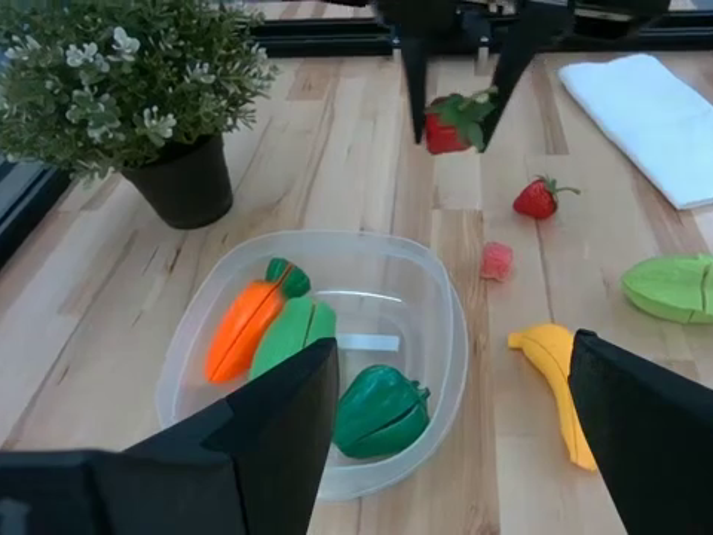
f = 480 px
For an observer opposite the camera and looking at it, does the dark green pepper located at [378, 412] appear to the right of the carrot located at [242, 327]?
no
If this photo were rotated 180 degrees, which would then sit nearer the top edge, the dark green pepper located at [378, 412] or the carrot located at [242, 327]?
the dark green pepper
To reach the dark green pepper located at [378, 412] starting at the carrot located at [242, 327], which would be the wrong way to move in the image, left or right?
left
